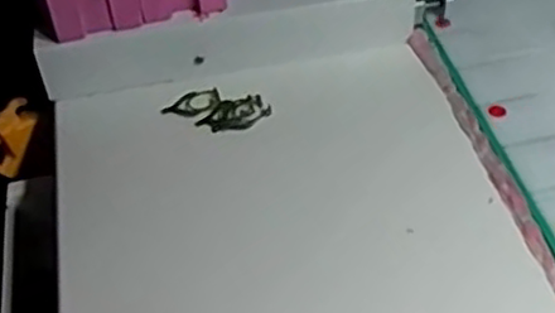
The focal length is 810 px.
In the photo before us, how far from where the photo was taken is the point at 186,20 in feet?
1.739

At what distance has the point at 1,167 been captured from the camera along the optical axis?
1.868 feet

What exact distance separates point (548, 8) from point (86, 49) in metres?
0.322

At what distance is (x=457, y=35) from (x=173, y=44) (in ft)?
0.638

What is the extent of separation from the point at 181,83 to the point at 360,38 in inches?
5.01

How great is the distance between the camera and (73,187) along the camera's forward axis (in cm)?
52.0

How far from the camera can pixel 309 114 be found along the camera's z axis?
1.746 feet

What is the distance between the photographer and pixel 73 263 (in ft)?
1.744

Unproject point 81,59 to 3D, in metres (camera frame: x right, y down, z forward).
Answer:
(-0.127, -0.063, 0.526)

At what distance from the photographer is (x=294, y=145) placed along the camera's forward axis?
532 mm

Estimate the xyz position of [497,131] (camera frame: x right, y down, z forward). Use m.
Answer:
(0.134, -0.015, 0.494)

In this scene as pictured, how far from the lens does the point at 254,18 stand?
53.0cm

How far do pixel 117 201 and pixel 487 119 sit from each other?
0.785ft

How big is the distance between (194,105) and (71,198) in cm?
9.9

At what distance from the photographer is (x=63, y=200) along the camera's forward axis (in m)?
0.517

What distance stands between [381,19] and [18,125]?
0.261 m

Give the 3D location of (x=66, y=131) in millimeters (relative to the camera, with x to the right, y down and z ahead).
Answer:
(-140, -16, 538)

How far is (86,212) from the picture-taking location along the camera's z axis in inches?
20.46
